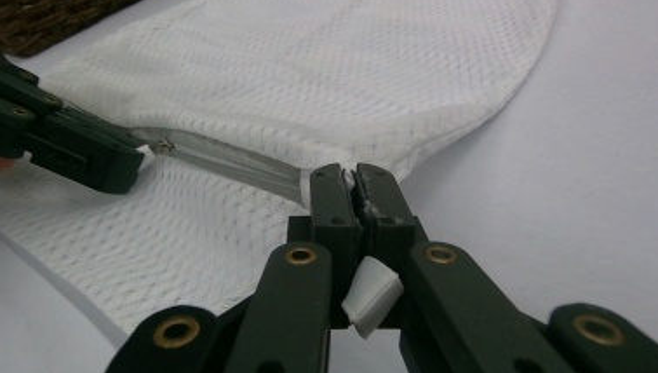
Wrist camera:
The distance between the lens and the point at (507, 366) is 4.8 cm.
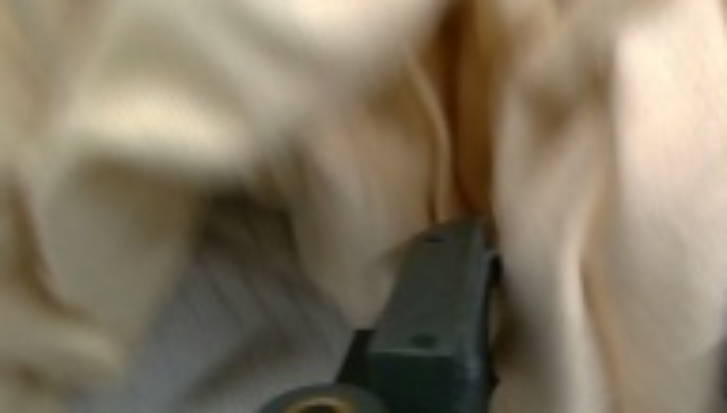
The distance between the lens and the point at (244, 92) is 10.1 cm.
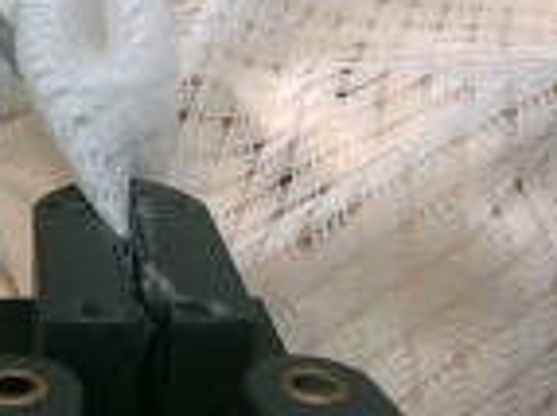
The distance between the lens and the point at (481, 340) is 15.4 cm.
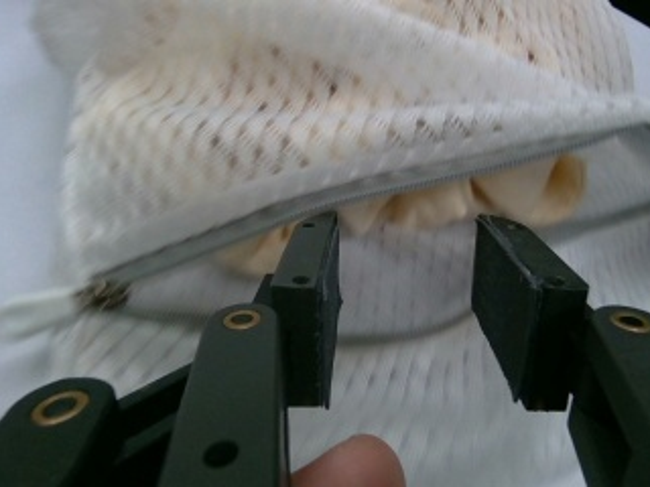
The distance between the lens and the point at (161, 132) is 12.7 cm.
